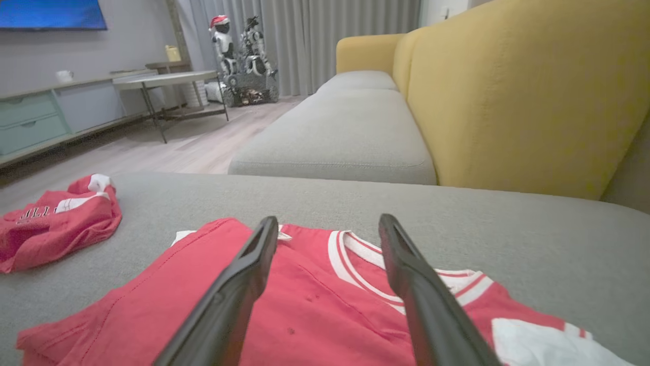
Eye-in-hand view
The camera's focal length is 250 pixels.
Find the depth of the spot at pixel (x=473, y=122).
~49.0 centimetres.

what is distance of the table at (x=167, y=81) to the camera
~184.5 centimetres.

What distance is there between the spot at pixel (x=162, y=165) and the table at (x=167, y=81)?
~75.0 centimetres.

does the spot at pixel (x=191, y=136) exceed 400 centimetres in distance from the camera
No.

